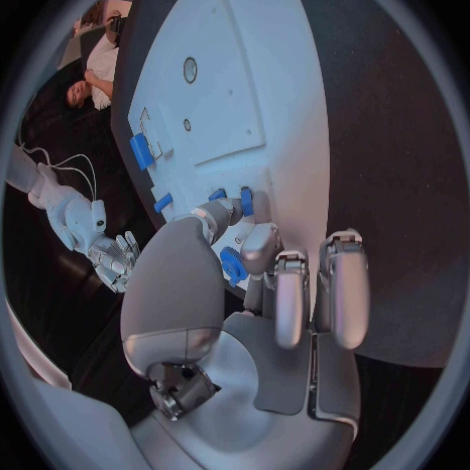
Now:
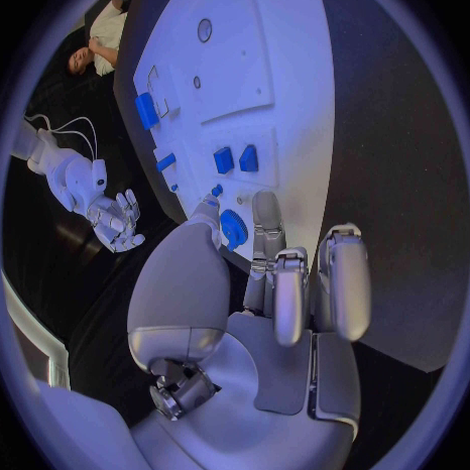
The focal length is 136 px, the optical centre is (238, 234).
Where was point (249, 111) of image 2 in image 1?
[241, 152]
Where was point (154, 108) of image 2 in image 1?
[149, 149]
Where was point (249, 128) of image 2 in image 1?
[242, 170]
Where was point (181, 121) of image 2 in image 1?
[175, 162]
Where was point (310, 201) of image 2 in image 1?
[309, 236]
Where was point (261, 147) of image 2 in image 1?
[256, 189]
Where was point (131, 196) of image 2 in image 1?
[131, 237]
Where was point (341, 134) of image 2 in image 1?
[337, 166]
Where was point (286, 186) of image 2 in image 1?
[284, 224]
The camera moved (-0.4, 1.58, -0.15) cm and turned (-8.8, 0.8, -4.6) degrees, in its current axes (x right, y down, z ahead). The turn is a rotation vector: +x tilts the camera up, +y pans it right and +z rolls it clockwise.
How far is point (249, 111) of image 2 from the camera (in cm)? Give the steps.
Same point in image 1: (241, 152)
Lens distortion: too large to triangulate
Depth by eye ≈ 11.4 cm
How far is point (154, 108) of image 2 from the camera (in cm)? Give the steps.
Same point in image 1: (149, 149)
Lens distortion: too large to triangulate
Depth by eye ≈ 18.8 cm
